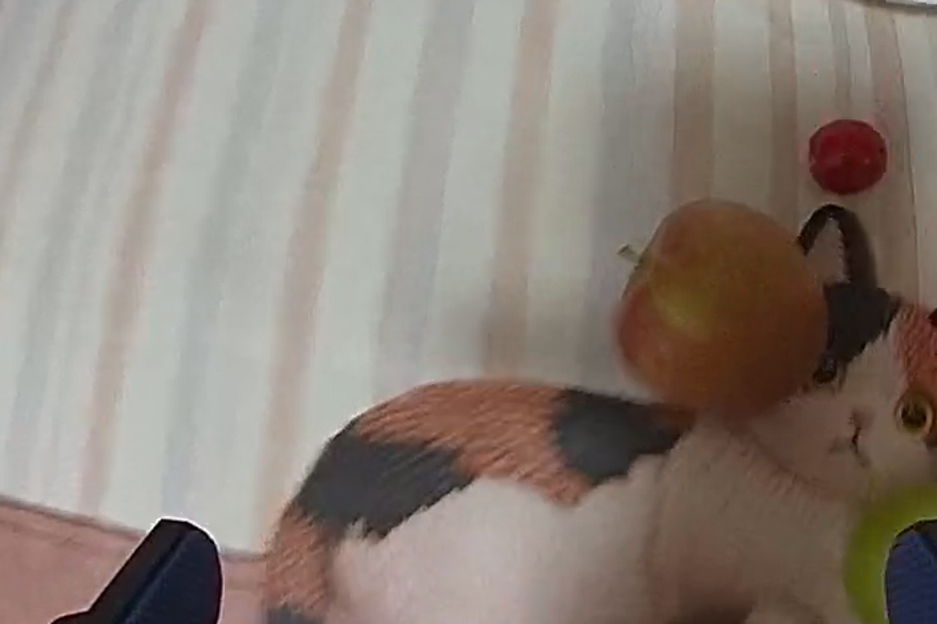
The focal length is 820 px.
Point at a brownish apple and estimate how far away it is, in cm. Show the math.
Position in the image: (725, 306)
Endpoints: (687, 407), (766, 216)
Size in pixels = √((766 - 687)² + (407 - 216)²) = 207 px
Physical size ≈ 6.4 cm
Depth = focal length · physical size / size in pixels = 820 · 6.4 / 207 = 25.4 cm
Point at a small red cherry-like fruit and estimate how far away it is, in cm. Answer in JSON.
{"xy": [849, 157], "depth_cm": 26.8}
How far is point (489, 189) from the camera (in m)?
0.28
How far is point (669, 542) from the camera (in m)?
0.25
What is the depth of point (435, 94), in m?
0.30
